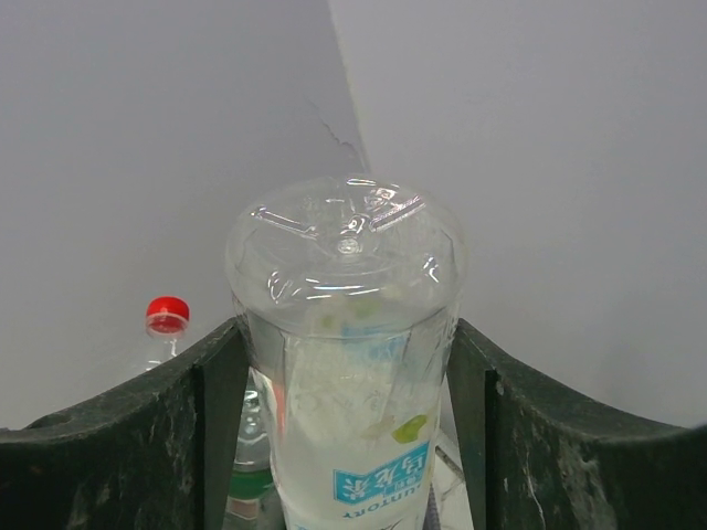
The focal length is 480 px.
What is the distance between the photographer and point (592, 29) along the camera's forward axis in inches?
9.18

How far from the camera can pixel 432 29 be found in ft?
1.082

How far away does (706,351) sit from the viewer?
26.0cm

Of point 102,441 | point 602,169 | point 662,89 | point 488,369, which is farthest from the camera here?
point 602,169

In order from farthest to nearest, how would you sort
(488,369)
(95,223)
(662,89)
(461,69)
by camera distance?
1. (95,223)
2. (461,69)
3. (662,89)
4. (488,369)

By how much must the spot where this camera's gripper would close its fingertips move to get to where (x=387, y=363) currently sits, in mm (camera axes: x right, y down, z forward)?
(11, 6, -28)

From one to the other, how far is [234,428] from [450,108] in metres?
0.292

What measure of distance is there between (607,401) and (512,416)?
323 mm

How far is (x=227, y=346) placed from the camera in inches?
4.86

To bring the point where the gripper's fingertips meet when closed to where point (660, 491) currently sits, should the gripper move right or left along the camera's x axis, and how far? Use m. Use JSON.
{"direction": "right", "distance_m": 0.032}

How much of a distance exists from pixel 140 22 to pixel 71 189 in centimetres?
13.4

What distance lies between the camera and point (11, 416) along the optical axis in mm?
407

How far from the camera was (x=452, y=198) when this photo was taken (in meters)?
0.402

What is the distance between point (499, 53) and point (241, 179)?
9.50 inches

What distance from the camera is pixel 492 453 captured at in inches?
3.70

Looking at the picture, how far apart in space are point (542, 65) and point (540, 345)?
0.736ft

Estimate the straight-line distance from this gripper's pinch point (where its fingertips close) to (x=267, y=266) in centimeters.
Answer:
3.2

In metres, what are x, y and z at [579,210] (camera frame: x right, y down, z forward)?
(0.140, -0.034, 0.292)

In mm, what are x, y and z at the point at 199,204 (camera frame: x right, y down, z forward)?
(-134, -52, 421)

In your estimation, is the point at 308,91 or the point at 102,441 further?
the point at 308,91

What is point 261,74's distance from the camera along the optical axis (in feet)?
1.311

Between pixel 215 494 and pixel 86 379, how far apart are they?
377 mm

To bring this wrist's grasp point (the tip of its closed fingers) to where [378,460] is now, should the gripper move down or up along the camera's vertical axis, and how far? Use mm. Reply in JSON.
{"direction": "down", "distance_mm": 35}

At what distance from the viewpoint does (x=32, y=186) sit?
354 mm

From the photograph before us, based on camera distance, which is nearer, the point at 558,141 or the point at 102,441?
the point at 102,441

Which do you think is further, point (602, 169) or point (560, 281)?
point (560, 281)

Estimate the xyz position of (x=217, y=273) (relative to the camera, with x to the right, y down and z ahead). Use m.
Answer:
(-0.128, 0.008, 0.453)
